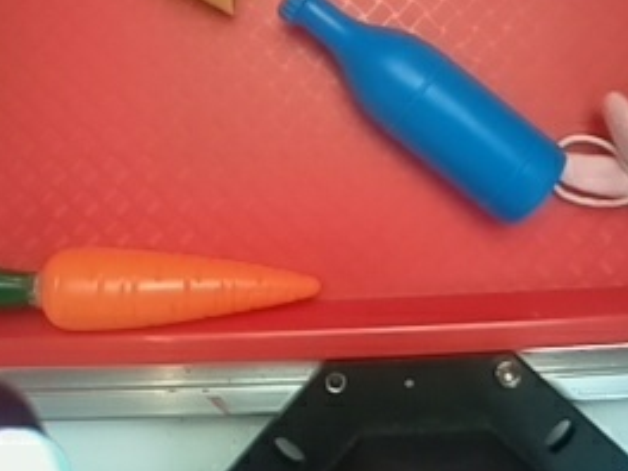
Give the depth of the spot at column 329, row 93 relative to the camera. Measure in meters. 0.28 meters
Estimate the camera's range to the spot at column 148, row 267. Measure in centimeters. 26 centimeters
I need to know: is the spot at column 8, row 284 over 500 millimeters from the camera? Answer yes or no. no
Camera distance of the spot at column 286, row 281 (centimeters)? 27 centimeters
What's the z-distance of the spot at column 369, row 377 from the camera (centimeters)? 27 centimeters
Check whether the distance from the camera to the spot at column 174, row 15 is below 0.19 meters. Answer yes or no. no
